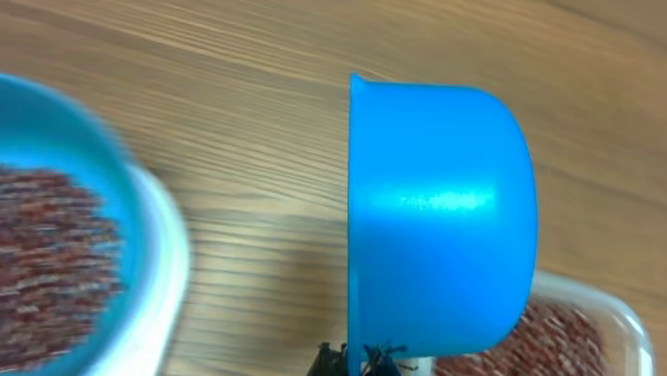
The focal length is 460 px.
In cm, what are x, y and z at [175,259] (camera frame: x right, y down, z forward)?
(-9.9, 4.5, 29.2)

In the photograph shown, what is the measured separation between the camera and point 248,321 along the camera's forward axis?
315mm

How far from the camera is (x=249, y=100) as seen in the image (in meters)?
0.357

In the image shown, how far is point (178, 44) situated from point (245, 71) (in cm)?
5.3

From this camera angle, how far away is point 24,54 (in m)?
0.339

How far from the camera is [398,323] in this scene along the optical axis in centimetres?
9.9

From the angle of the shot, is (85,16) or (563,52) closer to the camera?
(85,16)

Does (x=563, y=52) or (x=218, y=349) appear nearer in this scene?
(x=218, y=349)

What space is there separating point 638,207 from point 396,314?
1.287ft

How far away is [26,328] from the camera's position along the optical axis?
0.252 m

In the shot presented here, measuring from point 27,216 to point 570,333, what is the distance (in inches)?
13.85

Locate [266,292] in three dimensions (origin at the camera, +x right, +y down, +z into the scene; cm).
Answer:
(-4.6, 7.3, 32.2)

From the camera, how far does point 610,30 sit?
43.6 cm

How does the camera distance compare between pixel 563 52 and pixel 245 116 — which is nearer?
pixel 245 116

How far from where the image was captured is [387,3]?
1.314 ft

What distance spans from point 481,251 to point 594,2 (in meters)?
0.457

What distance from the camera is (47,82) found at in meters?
0.336
